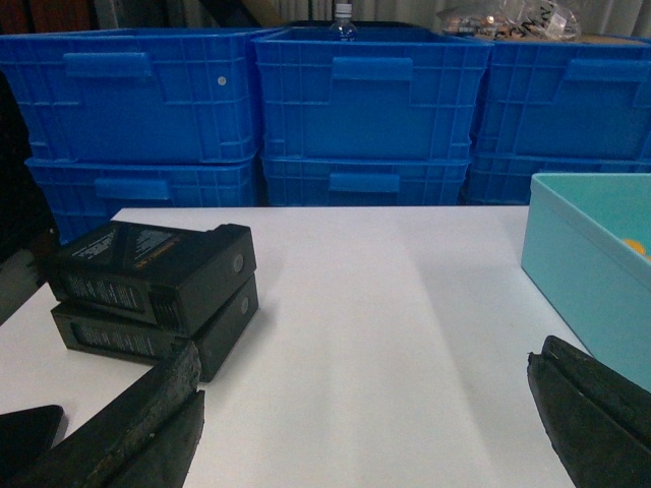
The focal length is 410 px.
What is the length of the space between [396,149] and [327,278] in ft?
0.841

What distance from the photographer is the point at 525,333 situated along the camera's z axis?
349 mm

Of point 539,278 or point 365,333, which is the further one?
point 539,278

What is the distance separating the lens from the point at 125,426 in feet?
0.230

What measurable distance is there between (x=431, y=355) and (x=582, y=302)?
132mm

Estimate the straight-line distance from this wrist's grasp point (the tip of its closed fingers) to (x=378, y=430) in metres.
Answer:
0.192

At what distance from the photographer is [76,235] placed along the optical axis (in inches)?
24.27

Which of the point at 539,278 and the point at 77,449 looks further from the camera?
the point at 539,278

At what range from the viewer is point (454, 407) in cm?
28.4

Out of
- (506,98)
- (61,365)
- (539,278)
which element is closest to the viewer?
(61,365)

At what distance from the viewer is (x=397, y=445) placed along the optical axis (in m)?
0.258

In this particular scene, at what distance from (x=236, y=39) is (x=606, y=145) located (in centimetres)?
54.1

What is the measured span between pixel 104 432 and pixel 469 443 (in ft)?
0.803

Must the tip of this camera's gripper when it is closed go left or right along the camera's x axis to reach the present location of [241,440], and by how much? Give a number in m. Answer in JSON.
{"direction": "left", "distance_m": 0.068}

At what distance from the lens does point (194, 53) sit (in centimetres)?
48.0

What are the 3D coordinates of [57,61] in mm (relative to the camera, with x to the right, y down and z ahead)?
(-332, -232, 488)

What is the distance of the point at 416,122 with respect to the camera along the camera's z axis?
564 millimetres

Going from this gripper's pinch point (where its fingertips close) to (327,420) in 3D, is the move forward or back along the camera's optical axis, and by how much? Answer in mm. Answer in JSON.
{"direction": "forward", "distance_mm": 174}

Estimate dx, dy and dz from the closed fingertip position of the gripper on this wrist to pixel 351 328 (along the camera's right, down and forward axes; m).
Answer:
(0.005, 0.041, 0.253)

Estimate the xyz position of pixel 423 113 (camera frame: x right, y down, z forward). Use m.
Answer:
(0.120, -0.193, 0.558)

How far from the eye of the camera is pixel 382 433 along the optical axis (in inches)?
10.47

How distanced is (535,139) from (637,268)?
0.400 m

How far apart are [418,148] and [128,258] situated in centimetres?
42.7

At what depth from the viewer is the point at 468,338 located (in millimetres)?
345

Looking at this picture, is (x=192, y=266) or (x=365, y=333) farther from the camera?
(x=365, y=333)

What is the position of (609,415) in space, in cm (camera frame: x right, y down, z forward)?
(5.2, 3.1, 7.7)

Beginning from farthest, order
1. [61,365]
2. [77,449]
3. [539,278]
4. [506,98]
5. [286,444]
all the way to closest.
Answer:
[506,98], [539,278], [61,365], [286,444], [77,449]
